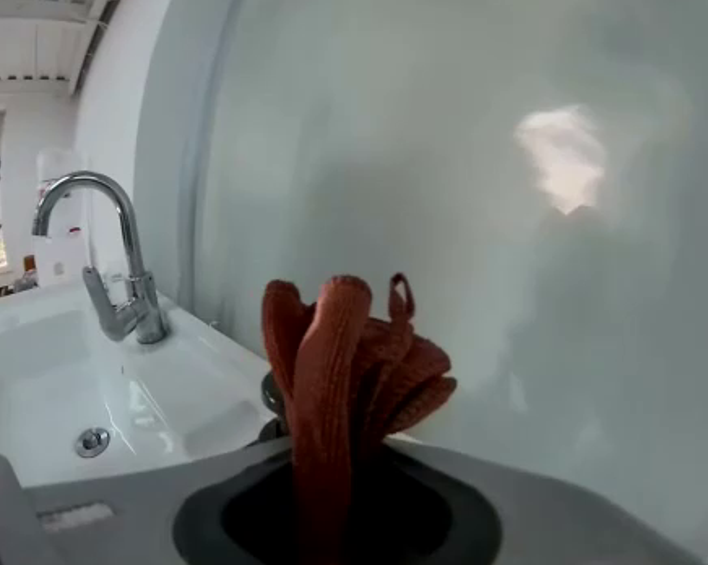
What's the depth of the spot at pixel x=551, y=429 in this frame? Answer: 0.251 m.
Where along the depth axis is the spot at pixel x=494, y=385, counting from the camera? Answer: 0.288 m.
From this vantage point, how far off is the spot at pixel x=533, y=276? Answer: 0.257 m.
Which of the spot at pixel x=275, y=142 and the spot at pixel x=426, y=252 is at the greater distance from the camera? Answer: The spot at pixel x=275, y=142.
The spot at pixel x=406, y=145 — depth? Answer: 0.308 m.
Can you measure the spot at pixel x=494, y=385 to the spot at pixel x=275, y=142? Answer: 0.526 m.
